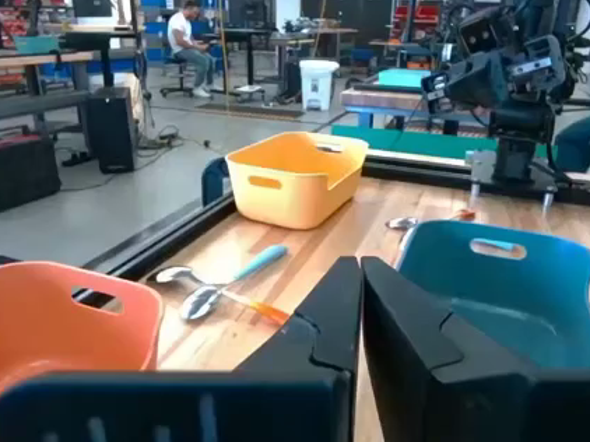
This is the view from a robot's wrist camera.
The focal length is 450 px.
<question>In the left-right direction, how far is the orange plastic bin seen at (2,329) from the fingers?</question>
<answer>9.2 inches to the left</answer>
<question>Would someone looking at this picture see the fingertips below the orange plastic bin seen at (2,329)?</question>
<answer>no</answer>
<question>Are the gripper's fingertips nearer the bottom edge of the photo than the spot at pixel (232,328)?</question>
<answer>no</answer>
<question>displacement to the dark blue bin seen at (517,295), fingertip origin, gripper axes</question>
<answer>6.8 inches to the right, 6.8 inches down and 10.6 inches forward</answer>
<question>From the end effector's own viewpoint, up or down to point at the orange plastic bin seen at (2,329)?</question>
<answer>down</answer>
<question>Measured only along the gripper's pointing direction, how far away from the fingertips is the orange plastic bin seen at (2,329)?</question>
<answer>6.5 inches</answer>
